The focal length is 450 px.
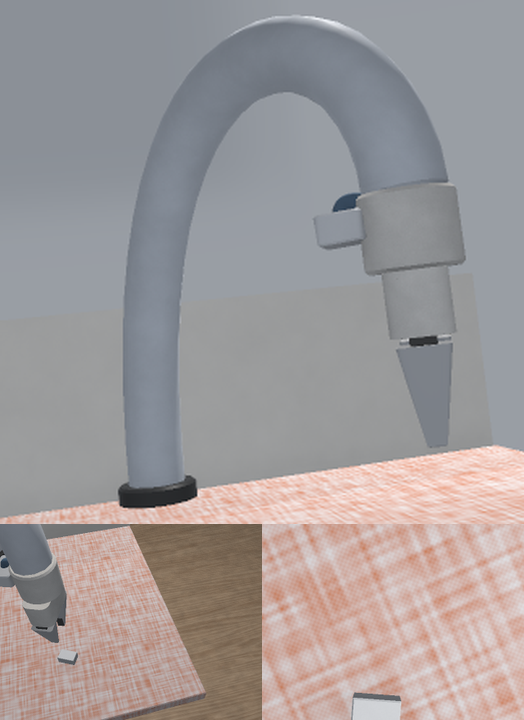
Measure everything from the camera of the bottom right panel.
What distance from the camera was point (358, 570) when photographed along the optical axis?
0.240 meters

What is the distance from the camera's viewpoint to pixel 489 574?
24.2 cm

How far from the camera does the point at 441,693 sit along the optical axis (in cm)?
24.1

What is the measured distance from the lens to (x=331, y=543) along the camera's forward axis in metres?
0.239

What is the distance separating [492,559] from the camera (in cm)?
24.2

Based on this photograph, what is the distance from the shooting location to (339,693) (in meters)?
0.239

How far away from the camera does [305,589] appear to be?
0.783 feet

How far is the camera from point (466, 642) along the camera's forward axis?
0.792 ft
